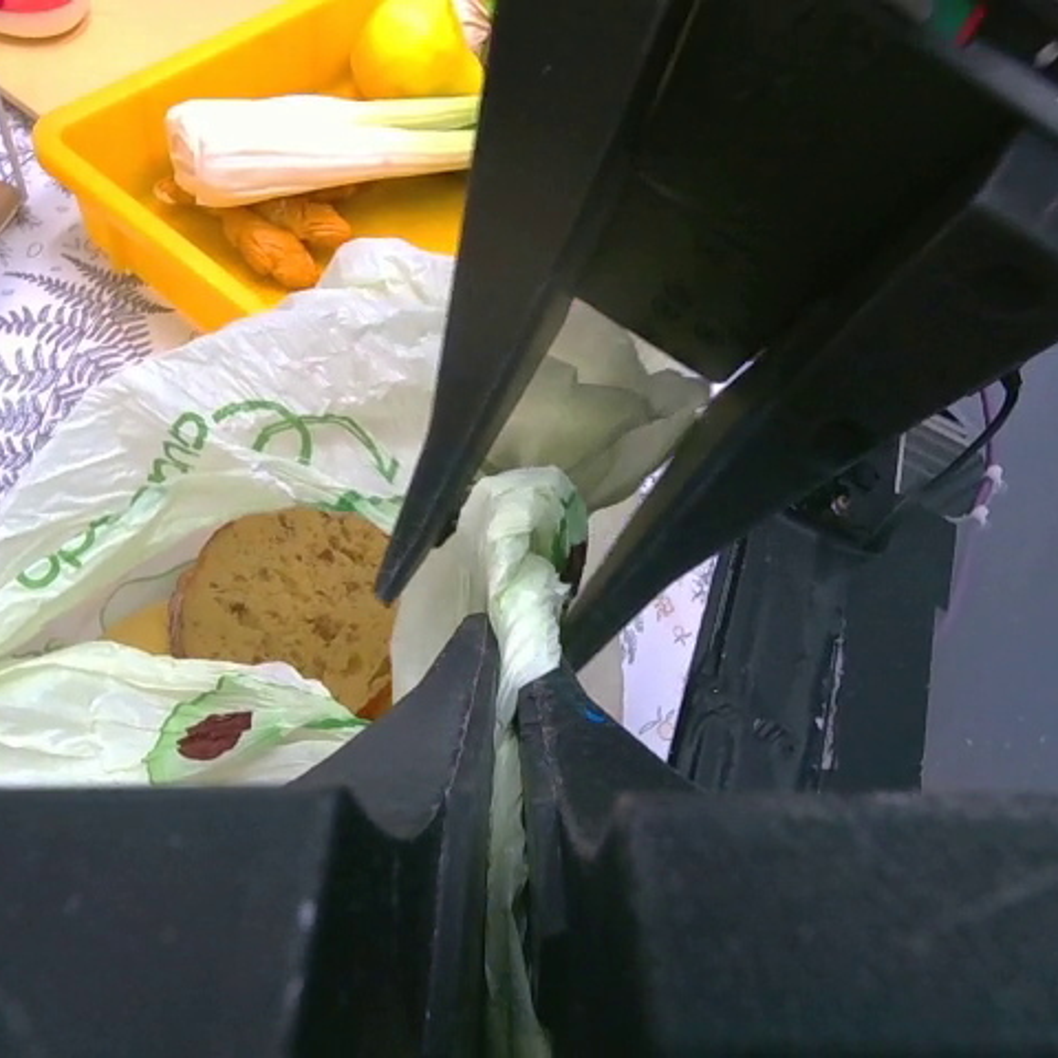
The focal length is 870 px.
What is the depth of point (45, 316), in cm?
40.8
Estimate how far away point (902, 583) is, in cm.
48.8
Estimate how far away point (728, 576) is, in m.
0.456
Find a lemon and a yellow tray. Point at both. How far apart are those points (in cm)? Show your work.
Lemon: at (413, 54), depth ≈ 48.1 cm
Yellow tray: at (104, 142), depth ≈ 40.5 cm
Gap across the image ≈ 16.1 cm
Depth gap = 48.1 - 40.5 = 7.6 cm
Straight-line distance = √(gap across the image² + depth gap²) = √(16.1² + 7.6²) = 17.8 cm
